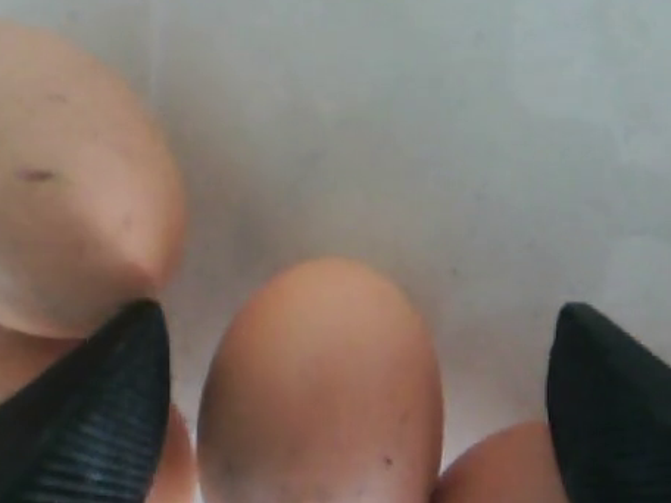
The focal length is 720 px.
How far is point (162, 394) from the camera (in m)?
0.114
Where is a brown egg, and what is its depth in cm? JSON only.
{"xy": [321, 418], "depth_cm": 10.6}
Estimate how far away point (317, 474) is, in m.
0.105
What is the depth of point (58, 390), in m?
0.088
